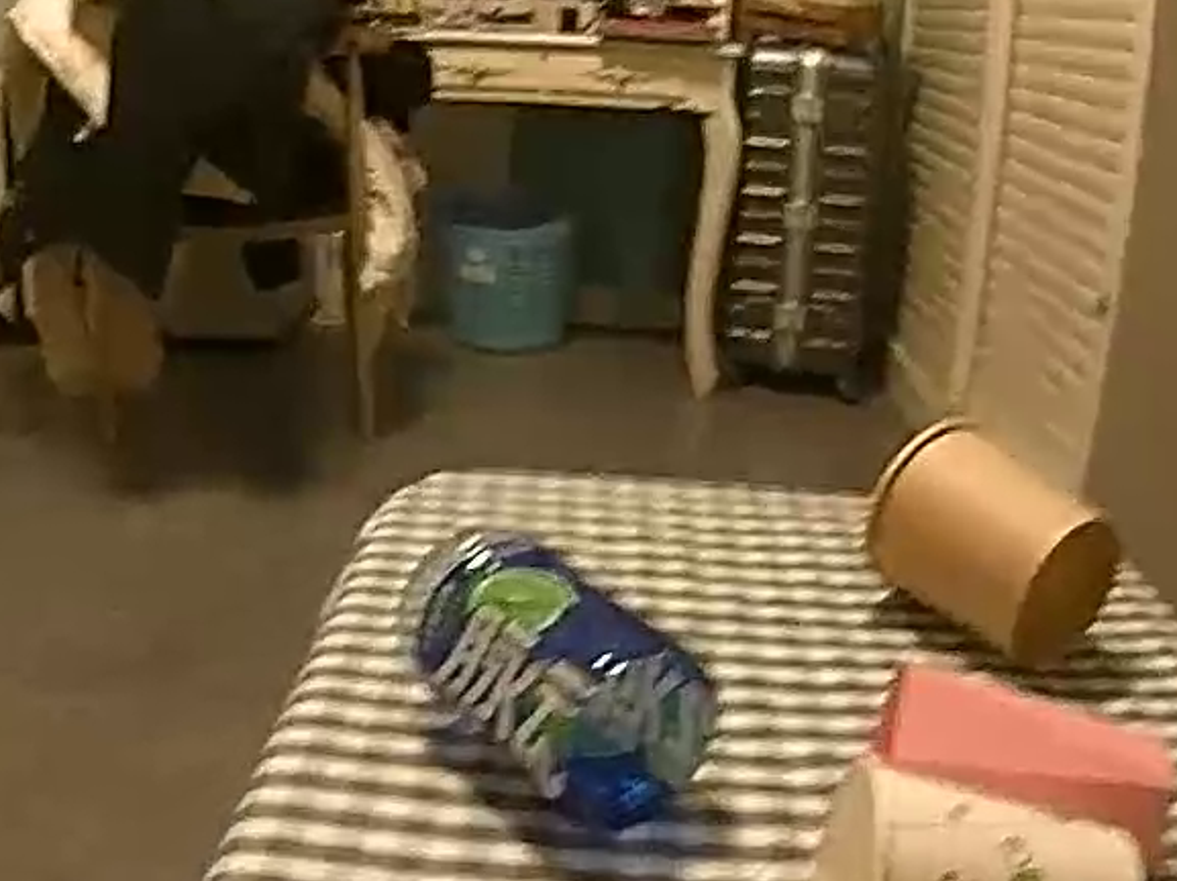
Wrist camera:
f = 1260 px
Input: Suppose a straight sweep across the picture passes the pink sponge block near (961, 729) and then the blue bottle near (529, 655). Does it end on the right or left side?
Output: left
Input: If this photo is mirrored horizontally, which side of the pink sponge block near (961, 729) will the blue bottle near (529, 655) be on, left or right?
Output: right
